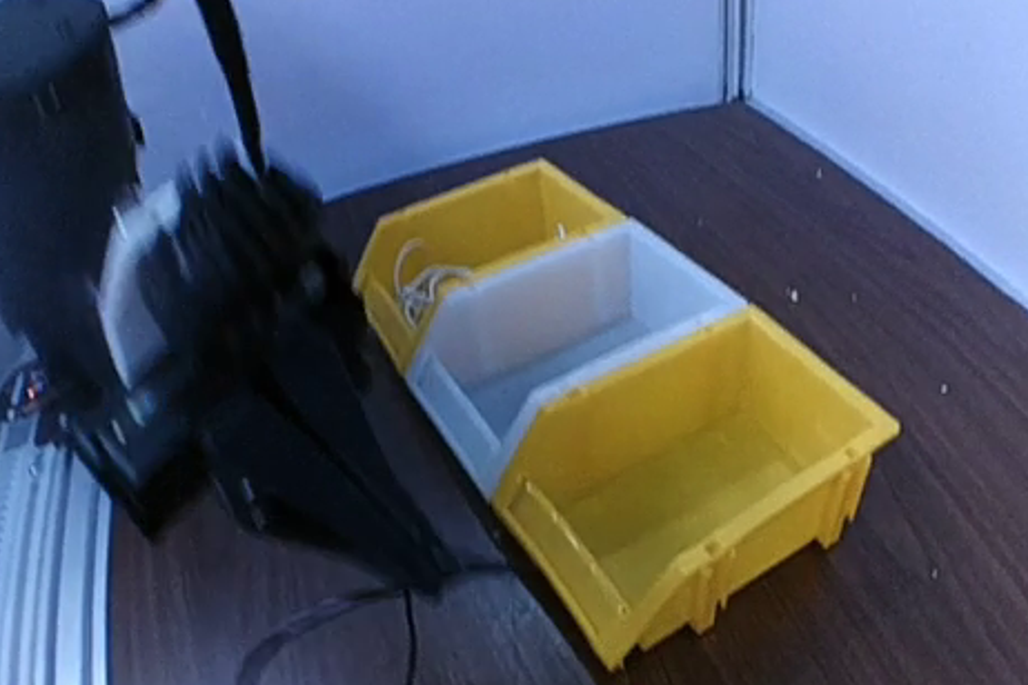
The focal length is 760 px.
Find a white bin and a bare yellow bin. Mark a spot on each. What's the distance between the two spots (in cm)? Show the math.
White bin: pixel (524, 334), depth ≈ 49.7 cm
Bare yellow bin: pixel (673, 479), depth ≈ 44.0 cm
Gap in the image plane ≈ 13.1 cm
Depth gap = 49.7 - 44.0 = 5.7 cm
Straight-line distance = √(gap in the image plane² + depth gap²) = √(13.1² + 5.7²) = 14.3 cm
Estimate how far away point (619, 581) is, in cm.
39.7
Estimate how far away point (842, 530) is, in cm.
41.0
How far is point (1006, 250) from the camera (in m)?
0.567
